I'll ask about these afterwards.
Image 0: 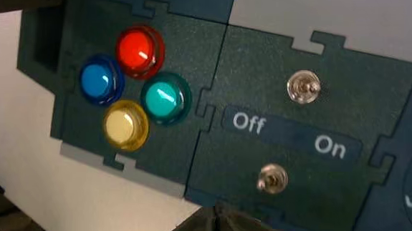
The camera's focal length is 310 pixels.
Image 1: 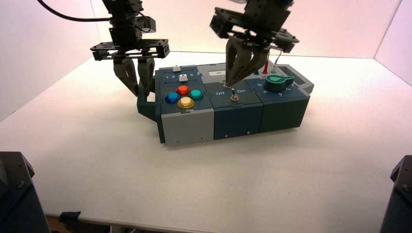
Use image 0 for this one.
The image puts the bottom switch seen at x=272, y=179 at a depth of 17.8 centimeters.
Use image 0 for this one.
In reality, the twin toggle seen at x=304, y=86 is 1.7 centimeters wide.
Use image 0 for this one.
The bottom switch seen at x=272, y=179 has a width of 1.7 centimeters.
